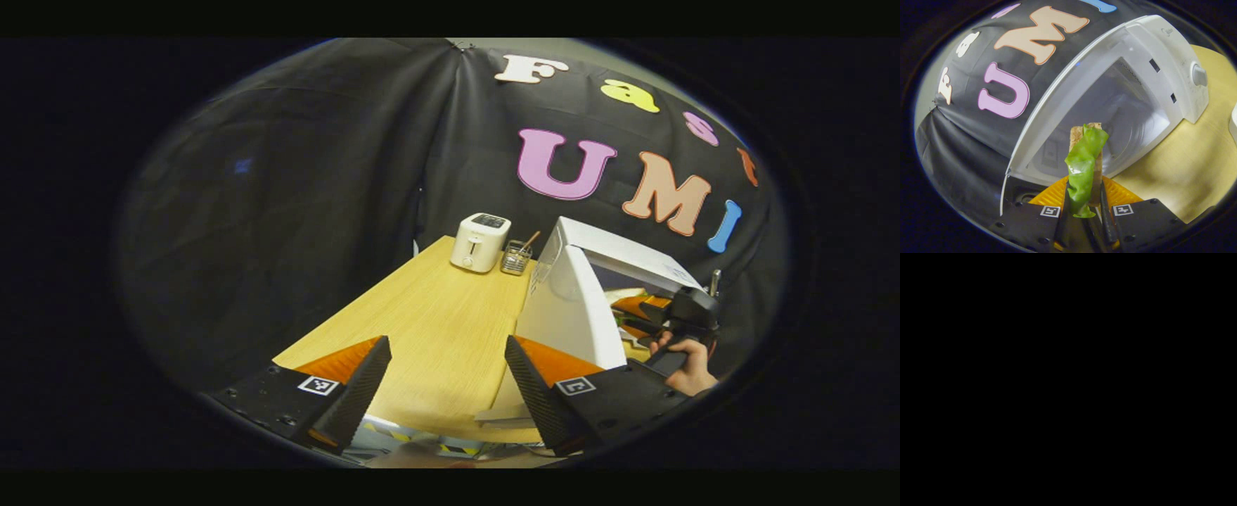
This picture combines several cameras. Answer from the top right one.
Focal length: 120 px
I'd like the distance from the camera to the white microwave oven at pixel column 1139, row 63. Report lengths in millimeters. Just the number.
96
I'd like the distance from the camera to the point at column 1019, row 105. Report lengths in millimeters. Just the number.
509
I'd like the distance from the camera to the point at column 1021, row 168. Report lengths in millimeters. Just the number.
197
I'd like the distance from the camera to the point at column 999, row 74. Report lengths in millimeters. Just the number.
398
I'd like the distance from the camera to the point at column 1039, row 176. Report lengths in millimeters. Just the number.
211
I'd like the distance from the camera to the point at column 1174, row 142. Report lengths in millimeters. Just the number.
160
